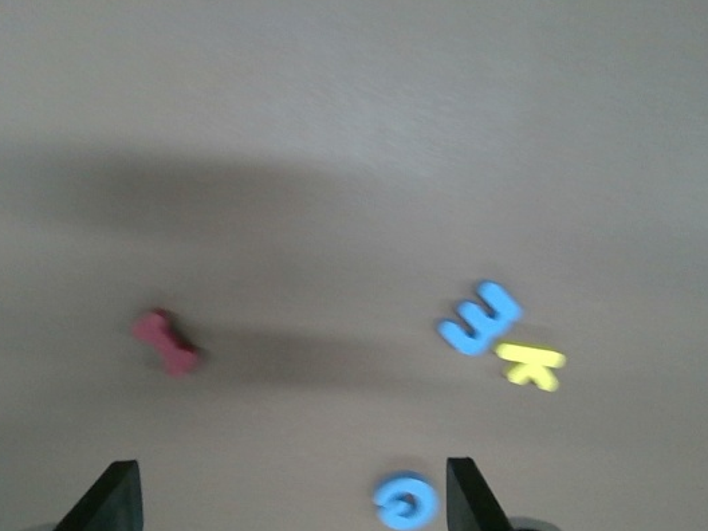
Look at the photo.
> How far apart, point to point, are the small blue round letter @ (405, 502) and the yellow letter @ (530, 365)? No need to be exact.
0.09 metres
> distance from camera to the small blue round letter @ (405, 502)? No need to be exact.
0.27 metres
> How far away from the viewer does the dark red letter @ (168, 342) sit? No need to be exact.
0.23 metres
> camera to the yellow letter @ (530, 365) distance pls
No need to be exact.
0.25 metres
> The spot at (491, 397) is how far from the camera? No need to be exact.
0.27 metres
> I'd like the distance from the camera to the spot at (386, 252). No need to be exact.
0.25 metres
> How far is the spot at (223, 397) from me, looking through this camera? No need to be exact.
0.25 metres
